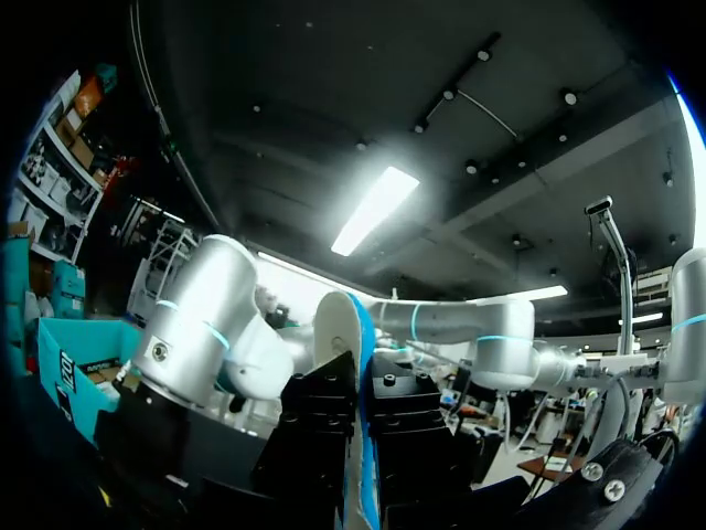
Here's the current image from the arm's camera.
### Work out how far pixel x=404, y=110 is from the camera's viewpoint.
1612 mm

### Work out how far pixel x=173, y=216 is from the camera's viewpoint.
3366 mm

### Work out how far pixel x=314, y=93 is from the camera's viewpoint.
1623 mm

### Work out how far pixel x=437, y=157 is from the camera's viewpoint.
1972 mm

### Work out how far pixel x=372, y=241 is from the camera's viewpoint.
3807 mm

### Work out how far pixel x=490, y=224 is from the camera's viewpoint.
2540 mm

